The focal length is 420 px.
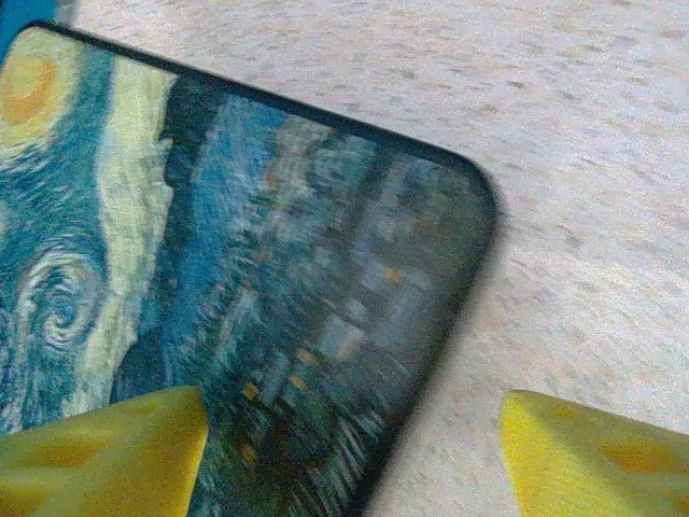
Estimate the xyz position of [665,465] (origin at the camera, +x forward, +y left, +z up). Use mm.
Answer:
(64, -50, -32)

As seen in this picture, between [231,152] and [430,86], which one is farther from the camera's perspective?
[430,86]

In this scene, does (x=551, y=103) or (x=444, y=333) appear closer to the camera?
(x=444, y=333)

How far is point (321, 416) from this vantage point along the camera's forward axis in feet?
0.278

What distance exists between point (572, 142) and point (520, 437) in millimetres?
116

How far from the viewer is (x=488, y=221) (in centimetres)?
7.8

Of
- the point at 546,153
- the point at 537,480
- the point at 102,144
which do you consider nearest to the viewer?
the point at 537,480

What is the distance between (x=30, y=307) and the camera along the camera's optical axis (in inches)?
5.20

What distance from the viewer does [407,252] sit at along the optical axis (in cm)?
8.2

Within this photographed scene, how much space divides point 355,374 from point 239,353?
0.028 m

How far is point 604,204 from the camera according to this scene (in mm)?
147

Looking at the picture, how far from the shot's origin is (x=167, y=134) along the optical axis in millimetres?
113

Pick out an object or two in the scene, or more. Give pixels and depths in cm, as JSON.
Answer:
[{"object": "starry tin box", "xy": [269, 268], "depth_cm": 9.4}]

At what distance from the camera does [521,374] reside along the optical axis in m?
0.150

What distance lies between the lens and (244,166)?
0.331 feet

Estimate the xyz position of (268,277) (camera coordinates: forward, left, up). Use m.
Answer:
(0.094, 0.017, -0.004)

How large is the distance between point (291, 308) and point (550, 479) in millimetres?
58

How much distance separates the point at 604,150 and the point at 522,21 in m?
0.062
